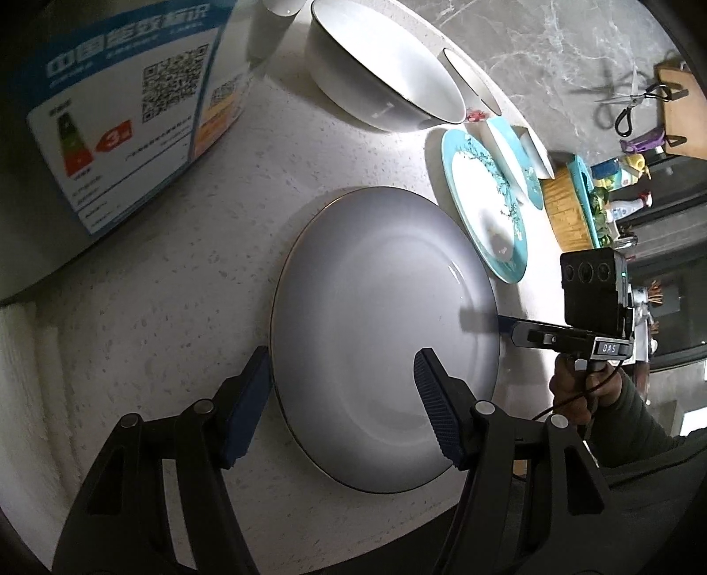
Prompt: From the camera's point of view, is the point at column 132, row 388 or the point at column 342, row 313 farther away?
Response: The point at column 342, row 313, by depth.

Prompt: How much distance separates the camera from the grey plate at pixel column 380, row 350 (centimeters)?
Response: Close to 16.1 cm.

